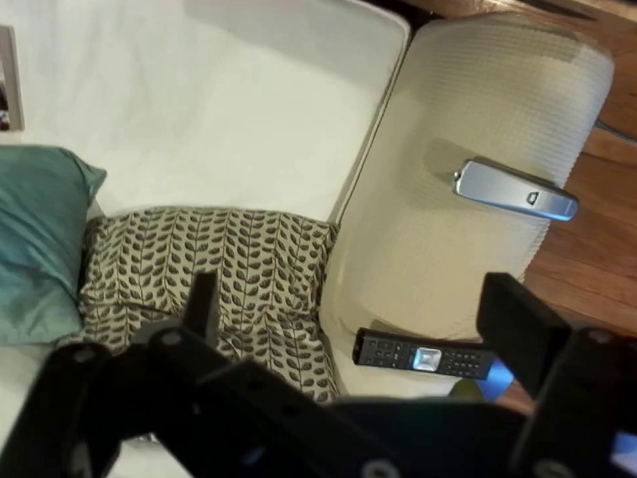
Looking at the leaf-patterned pillow seen at (225,259) and the black remote seen at (424,355), the camera sits closer to the black remote.
The grey remote seen at (515,191) is approximately 4.7 centimetres in width.
From where the picture was taken, the grey remote seen at (515,191) is about 58.4 centimetres away.
